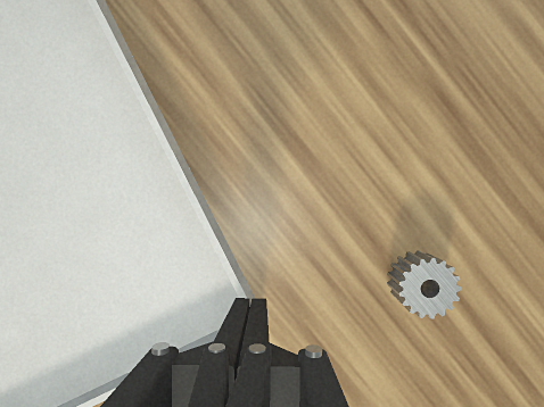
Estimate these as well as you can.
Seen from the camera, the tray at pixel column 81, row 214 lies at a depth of 0.158 m.
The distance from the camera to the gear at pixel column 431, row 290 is 0.149 m.
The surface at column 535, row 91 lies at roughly 0.155 m from the camera.
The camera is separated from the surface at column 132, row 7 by 0.156 m.
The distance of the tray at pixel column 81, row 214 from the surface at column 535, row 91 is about 0.209 m.
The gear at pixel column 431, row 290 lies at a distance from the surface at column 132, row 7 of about 0.179 m.
